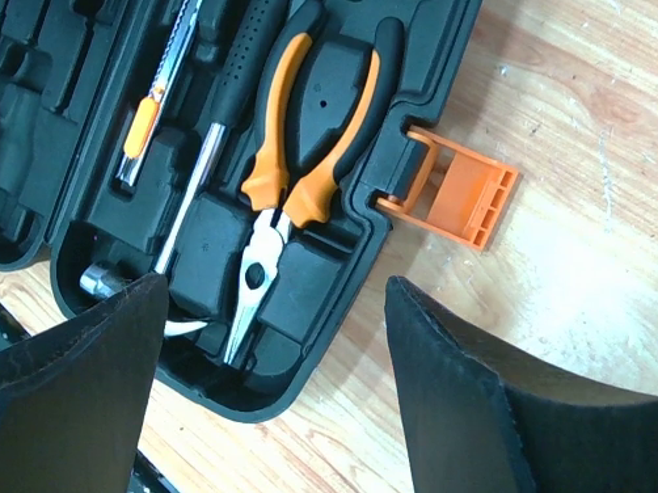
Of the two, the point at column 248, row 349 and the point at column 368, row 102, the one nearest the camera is the point at column 368, row 102.
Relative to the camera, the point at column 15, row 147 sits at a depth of 27.4 centimeters.
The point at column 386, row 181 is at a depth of 19.5 centimeters.
